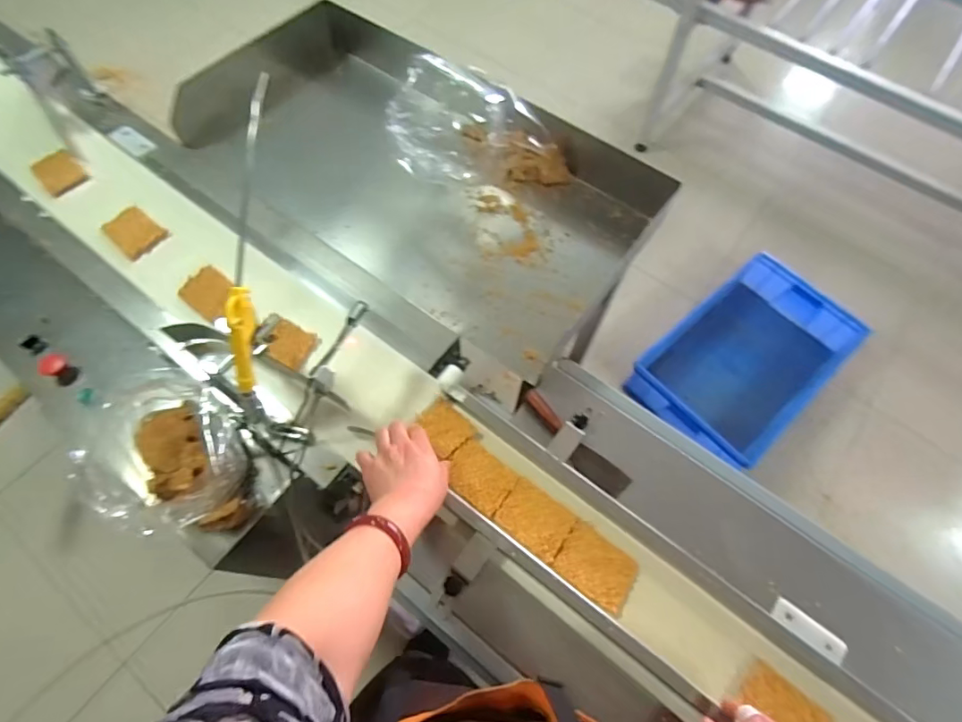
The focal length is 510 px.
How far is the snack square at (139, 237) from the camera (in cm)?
83.6
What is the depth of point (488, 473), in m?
0.658
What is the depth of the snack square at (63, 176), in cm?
87.8
